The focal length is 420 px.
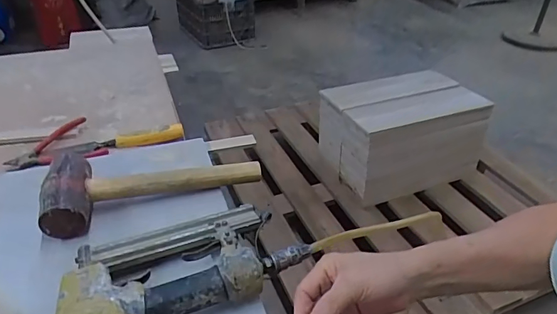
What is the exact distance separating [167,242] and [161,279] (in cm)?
4.3

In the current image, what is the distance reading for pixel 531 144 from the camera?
73.46 inches

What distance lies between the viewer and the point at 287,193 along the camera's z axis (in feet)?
4.540

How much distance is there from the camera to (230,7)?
9.030 ft

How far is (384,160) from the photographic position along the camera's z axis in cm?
126.2

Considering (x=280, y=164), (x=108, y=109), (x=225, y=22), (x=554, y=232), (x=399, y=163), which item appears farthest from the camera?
(x=225, y=22)

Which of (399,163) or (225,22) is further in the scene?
(225,22)

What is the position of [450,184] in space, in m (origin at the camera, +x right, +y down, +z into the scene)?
(0.598, 0.097, 1.467)

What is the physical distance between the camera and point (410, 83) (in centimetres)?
147.0

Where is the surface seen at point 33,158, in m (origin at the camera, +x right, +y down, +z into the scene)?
(-0.387, 0.002, 0.666)

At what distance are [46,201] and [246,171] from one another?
0.827 feet

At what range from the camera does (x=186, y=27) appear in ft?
9.079

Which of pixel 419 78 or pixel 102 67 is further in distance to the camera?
pixel 419 78

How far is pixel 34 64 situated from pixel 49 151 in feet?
1.258

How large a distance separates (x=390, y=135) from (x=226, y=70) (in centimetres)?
157.8

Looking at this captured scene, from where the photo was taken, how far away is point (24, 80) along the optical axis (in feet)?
2.878

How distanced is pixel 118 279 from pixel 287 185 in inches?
38.14

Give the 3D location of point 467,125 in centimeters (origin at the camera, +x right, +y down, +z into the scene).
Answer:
(61.2, -10.0, 136.2)

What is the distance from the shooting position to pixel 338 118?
132.7cm

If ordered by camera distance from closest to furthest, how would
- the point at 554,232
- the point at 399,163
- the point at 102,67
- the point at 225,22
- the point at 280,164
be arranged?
the point at 554,232
the point at 102,67
the point at 399,163
the point at 280,164
the point at 225,22

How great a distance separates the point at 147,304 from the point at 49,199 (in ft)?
0.643

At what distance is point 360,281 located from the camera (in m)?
0.381

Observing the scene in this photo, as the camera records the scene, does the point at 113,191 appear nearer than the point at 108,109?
Yes
